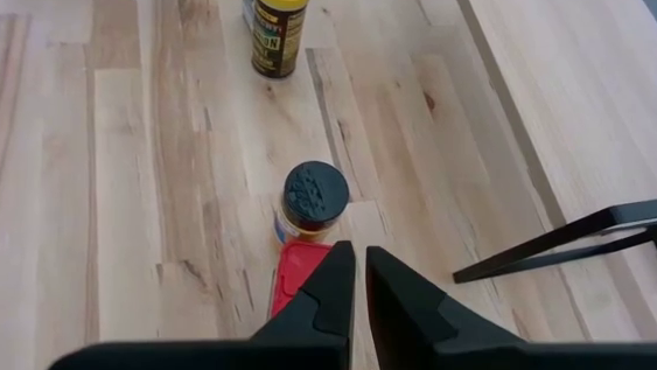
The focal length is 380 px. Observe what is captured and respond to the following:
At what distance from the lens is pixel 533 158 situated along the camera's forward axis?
26.5 centimetres

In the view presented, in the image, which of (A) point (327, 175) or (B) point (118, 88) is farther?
(B) point (118, 88)

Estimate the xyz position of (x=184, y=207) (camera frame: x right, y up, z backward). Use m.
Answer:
(-0.132, -0.021, -0.345)

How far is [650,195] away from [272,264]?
29.6 cm

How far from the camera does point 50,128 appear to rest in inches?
13.68

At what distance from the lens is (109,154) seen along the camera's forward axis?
1.146 ft

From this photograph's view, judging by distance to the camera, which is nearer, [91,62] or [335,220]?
[335,220]

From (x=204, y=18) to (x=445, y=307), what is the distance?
1.495 ft

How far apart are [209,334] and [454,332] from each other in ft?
0.957

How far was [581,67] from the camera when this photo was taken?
1.016 ft

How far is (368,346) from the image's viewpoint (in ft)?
1.082

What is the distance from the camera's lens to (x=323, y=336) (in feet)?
0.189

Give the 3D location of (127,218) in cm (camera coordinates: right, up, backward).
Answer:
(-17.7, -3.0, -33.0)

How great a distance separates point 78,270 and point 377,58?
382 mm

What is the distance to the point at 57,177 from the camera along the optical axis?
0.331 meters

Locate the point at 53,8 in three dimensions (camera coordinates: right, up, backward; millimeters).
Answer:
(-292, 187, -400)

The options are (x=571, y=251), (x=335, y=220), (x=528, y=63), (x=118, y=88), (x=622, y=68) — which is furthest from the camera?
(x=571, y=251)

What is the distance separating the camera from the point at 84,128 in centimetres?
35.4

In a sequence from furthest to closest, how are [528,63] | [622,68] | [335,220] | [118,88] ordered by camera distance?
1. [118,88]
2. [622,68]
3. [528,63]
4. [335,220]

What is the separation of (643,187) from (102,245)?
423 mm

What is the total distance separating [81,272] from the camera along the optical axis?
0.305 meters

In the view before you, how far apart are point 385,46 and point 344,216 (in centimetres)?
23.6

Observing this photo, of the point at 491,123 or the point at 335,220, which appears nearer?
the point at 335,220
